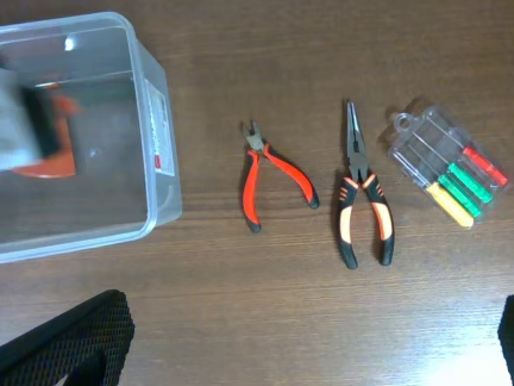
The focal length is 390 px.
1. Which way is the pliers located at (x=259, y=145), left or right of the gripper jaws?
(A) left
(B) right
A
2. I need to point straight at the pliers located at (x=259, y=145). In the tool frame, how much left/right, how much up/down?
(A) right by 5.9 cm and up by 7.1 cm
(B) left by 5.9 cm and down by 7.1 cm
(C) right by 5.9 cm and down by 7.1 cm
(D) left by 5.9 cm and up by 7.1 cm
B
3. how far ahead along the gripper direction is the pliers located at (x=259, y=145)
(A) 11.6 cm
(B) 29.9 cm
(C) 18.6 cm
B
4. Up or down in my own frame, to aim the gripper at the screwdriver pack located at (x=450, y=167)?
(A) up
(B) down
B
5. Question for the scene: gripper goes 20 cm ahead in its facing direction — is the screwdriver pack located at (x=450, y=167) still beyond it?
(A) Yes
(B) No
A
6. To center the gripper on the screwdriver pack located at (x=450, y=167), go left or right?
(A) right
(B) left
A
